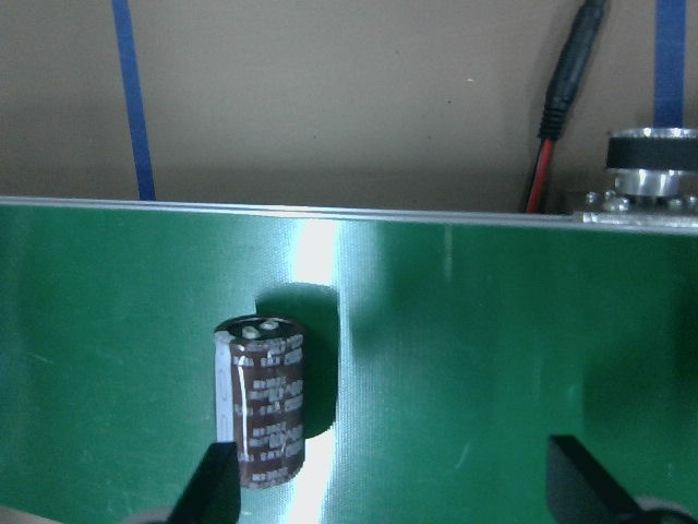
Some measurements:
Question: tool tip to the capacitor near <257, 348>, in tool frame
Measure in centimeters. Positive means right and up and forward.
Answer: (-4.2, 3.1, 0.3)

